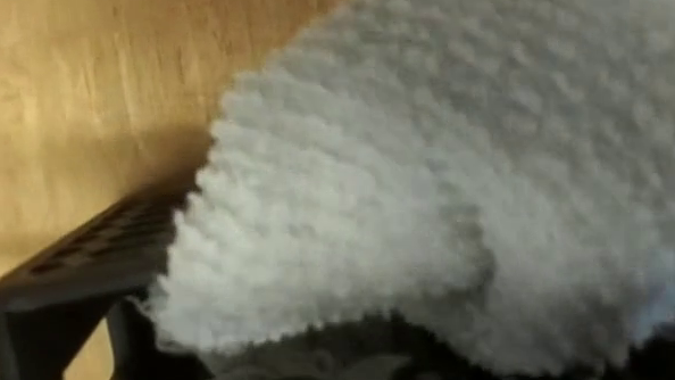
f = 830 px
how far the surface at (271, 285) from the surface at (166, 19)
No need to be exact.
Roughly 6in

For the log: distance between the surface at (97, 127) and the surface at (418, 328)? No need to be exact.
Roughly 6in

how far away is the surface at (103, 101) from the camera in this shot
No need to be exact.
Roughly 10in

Order the surface at (16, 126) and the surface at (418, 328) by distance to the camera: which is closest?
The surface at (418, 328)

Does the surface at (271, 285) lie beyond 10in of the camera?
No

